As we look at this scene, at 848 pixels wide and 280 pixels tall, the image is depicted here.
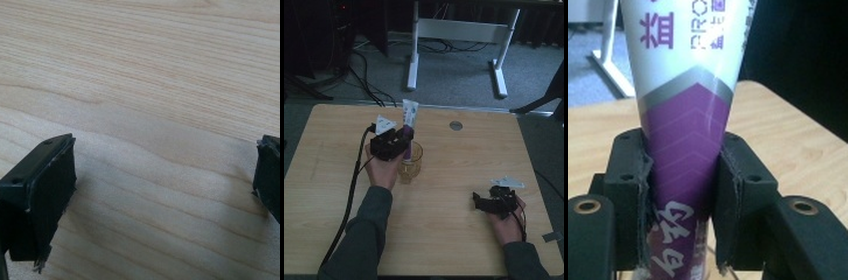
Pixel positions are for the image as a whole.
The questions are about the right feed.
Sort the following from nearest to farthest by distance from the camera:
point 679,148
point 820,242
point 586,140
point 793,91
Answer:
point 820,242
point 679,148
point 586,140
point 793,91

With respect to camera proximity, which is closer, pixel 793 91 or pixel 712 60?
pixel 712 60

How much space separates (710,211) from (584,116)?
32.3 centimetres

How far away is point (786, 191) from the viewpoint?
380 mm

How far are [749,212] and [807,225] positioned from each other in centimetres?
1.4

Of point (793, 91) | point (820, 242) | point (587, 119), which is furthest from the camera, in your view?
point (793, 91)

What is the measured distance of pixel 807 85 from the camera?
4.628ft

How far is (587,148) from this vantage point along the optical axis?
33.4cm

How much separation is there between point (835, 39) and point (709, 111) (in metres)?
1.340

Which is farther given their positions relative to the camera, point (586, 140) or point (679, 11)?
point (586, 140)

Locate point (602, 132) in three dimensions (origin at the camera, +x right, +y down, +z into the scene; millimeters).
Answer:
(-123, -9, 362)

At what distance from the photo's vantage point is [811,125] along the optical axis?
1.731 ft

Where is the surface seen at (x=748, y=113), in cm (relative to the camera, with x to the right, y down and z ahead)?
(5.6, -3.9, 49.8)

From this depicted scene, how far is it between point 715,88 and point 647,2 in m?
0.027

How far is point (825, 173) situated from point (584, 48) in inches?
68.55

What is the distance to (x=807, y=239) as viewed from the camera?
6.6 centimetres

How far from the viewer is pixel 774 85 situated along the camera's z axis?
1.538 m

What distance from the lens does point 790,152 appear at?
0.449 metres

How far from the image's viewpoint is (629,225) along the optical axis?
7.6 centimetres

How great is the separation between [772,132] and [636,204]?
1.359ft

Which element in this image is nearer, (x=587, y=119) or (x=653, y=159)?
(x=653, y=159)

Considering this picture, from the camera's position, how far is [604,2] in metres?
1.487

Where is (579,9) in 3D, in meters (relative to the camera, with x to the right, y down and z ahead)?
(-0.600, -0.613, 1.432)
